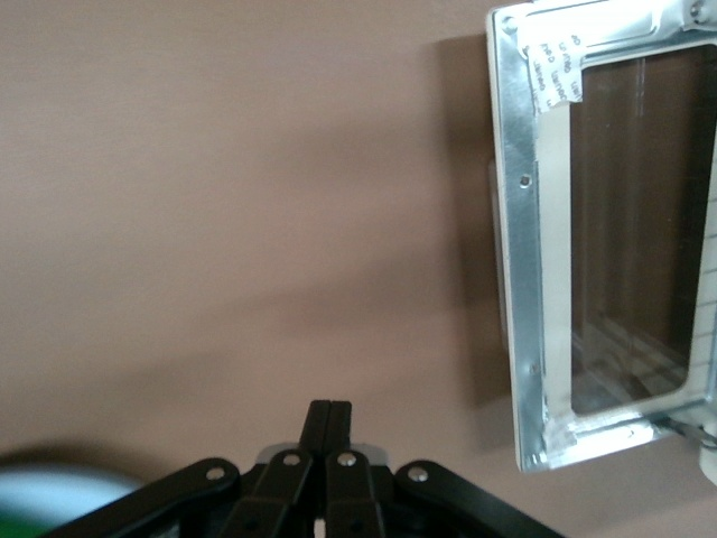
[request] distance camera pixel x=36, y=512
Give it in inches.
[reply] 10.6 inches.
[request] Give me the range from the camera to pixel x=282, y=237. Give it in inches.
[reply] 9.9 inches.
[request] What depth would a depth sensor at the camera report for pixel x=514, y=476 in inches?
[reply] 13.8 inches.
[request] Work out how far the oven door @ x=598, y=241 is from the camera's viewpoint. Give it in inches.
[reply] 11.5 inches.
[request] please estimate depth for pixel x=644, y=248
Give it in inches.
[reply] 11.8 inches.
